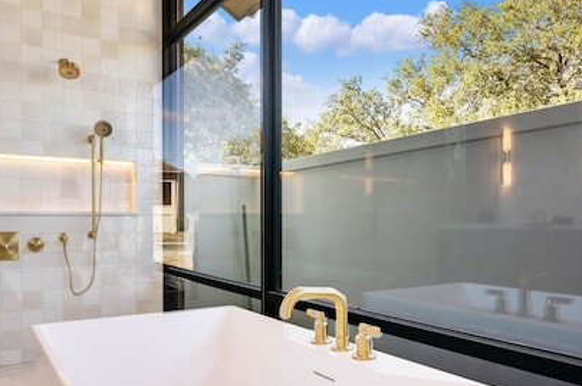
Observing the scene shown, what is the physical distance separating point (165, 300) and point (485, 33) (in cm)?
217

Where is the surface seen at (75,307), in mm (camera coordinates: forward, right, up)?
(2740, -1182, -631)

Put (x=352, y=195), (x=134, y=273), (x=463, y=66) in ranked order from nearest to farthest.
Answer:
(x=463, y=66) < (x=352, y=195) < (x=134, y=273)

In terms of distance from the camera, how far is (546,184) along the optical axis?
1.65 meters

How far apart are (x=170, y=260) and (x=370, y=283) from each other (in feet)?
4.24

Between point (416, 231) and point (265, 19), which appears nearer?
point (416, 231)

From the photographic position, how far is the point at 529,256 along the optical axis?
1688 millimetres

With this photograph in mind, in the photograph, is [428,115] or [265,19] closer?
[428,115]

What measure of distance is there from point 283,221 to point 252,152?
1.50ft

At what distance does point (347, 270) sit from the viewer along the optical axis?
2489mm

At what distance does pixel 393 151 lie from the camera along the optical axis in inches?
88.7

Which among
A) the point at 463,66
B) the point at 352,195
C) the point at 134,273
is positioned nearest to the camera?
the point at 463,66

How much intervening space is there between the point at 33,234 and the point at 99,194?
1.35ft

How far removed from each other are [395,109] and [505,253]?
84 cm

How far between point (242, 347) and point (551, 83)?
5.08 feet

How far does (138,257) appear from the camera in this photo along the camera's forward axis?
2.98 meters

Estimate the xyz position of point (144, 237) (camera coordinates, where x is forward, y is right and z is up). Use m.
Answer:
(3.00, -0.87, -0.27)

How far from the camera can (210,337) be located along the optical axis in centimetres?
226

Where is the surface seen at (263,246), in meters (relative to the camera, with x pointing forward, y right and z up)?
(2.89, -0.16, -0.31)

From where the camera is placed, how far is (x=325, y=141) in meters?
2.71

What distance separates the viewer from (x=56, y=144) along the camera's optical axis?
2811 mm

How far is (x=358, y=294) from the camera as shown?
2.39 meters

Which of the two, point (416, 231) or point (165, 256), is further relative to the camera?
point (165, 256)
